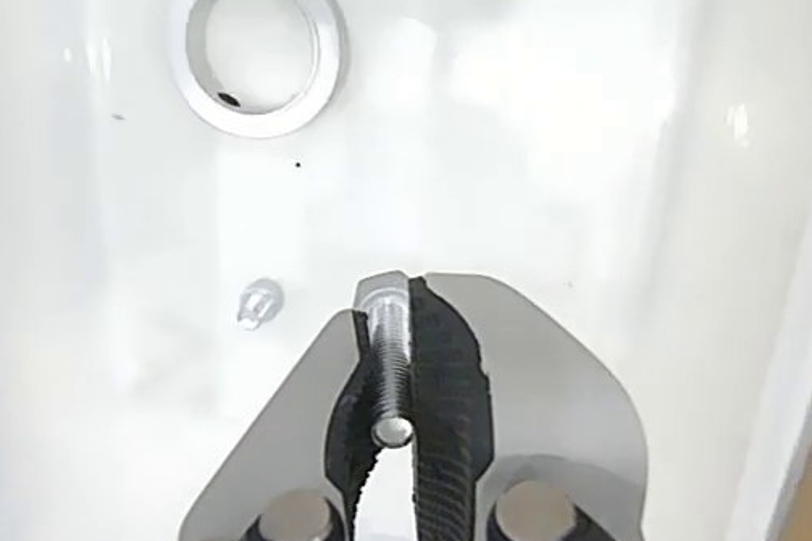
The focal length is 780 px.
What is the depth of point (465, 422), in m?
0.108
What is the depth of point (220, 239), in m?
0.246
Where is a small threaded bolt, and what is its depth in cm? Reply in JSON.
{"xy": [380, 296], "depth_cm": 12.7}
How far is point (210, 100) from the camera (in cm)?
21.8
